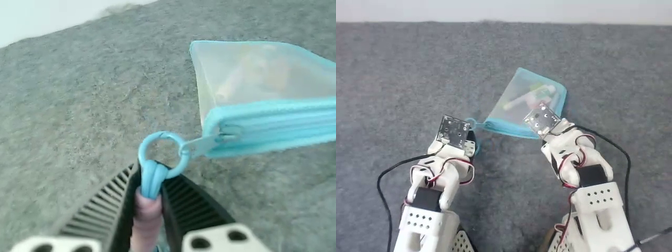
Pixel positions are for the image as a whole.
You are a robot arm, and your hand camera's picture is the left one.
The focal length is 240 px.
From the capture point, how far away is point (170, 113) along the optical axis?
0.831 ft

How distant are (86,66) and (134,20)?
113mm

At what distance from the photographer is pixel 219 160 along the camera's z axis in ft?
0.703

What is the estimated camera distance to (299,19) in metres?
0.314

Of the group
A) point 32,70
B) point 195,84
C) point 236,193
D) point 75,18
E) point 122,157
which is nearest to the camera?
point 236,193

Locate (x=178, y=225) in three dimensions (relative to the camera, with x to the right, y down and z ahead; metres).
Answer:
(0.004, 0.034, 0.081)

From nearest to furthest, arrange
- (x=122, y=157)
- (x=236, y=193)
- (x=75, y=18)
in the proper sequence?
(x=236, y=193) < (x=122, y=157) < (x=75, y=18)

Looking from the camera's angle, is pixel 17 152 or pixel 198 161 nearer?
pixel 198 161

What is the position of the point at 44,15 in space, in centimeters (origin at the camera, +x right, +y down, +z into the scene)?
(-19.0, -17.2, 36.7)

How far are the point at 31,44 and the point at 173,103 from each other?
0.263 metres

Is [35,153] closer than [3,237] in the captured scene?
No

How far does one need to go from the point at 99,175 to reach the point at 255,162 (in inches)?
5.62

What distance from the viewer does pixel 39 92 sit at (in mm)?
302

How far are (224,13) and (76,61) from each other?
0.736 feet

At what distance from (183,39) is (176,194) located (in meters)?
0.274

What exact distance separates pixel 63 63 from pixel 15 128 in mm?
112

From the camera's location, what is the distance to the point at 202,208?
88mm

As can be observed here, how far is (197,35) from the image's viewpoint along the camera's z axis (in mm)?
328

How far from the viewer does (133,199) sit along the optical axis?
104mm

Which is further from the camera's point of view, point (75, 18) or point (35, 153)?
point (75, 18)

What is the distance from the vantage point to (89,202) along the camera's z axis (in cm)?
9.1

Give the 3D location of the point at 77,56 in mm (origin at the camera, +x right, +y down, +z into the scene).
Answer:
(-126, -100, 336)

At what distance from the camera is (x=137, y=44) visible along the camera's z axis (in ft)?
1.100
